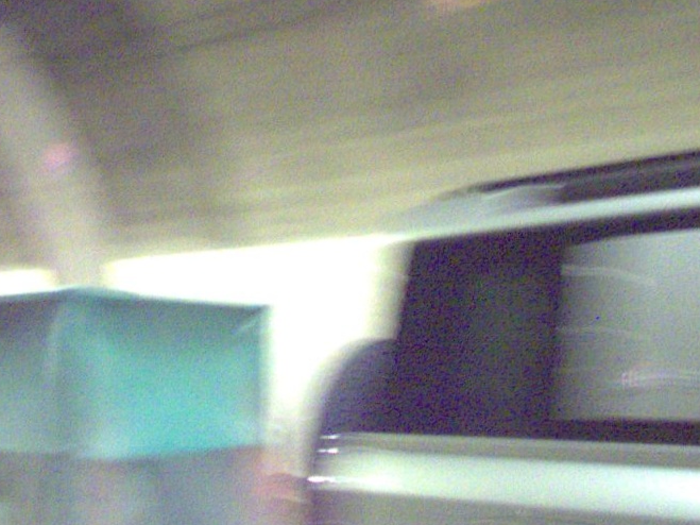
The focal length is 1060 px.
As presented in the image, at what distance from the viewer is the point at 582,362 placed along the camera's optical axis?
7.23 ft

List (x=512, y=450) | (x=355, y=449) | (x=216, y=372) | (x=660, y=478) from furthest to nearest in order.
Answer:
(x=216, y=372)
(x=355, y=449)
(x=512, y=450)
(x=660, y=478)

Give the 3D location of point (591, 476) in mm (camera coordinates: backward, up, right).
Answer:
(-2077, -387, 431)

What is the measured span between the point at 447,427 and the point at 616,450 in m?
0.34

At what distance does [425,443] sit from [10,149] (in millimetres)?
14375

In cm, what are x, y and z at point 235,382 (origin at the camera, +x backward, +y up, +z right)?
(-252, -27, -27)

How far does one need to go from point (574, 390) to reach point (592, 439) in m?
0.10

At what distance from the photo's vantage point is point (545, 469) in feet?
6.86

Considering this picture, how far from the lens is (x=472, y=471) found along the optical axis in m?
2.16

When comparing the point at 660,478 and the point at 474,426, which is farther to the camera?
the point at 474,426

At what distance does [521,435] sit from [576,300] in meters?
0.32

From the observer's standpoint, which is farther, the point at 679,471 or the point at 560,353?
the point at 560,353

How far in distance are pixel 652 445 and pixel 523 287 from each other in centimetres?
38

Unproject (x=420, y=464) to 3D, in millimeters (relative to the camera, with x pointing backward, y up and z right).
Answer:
(-2239, -404, 139)

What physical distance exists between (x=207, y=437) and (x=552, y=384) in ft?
2.77

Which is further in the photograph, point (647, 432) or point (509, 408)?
point (509, 408)

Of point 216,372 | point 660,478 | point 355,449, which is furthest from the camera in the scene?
point 216,372

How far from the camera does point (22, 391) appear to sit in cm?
294

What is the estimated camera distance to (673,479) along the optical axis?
2.00 m

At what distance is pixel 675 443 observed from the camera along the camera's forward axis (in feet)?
6.76

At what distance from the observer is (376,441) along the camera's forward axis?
2.32m

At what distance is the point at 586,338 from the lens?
2233mm

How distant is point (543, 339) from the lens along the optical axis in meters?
2.20
